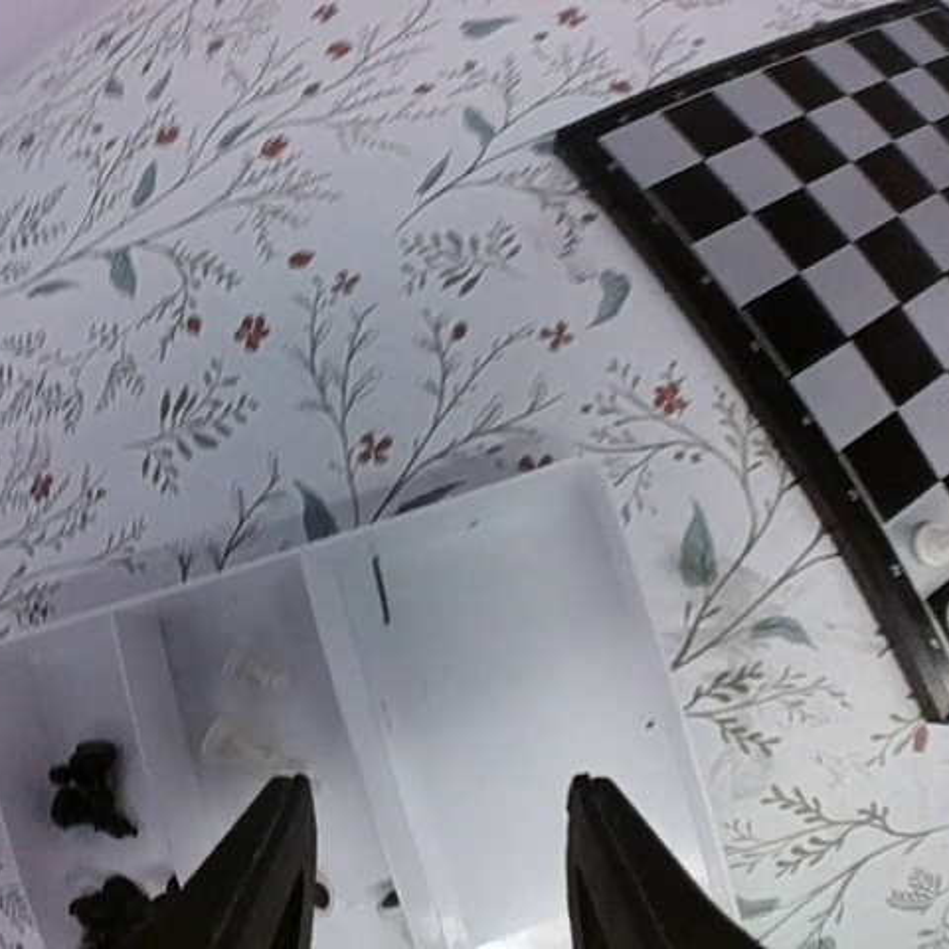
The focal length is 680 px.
Operator: The white pawn @ (x=938, y=542), left or right of the fingertips, and how much? I need it in mm. Return JSON. Use signs: + is right.
Robot: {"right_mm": 173}
Operator: With respect to the TCP, which is closer, the white tray @ (x=445, y=722) or the board @ (x=849, y=196)? Return JSON.
Robot: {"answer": "white tray"}
Operator: Along the gripper's pointing direction, how far is the fingertip plane from the white pawn @ (x=938, y=542)? I need it in mm. Return JSON.
Robot: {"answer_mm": 98}
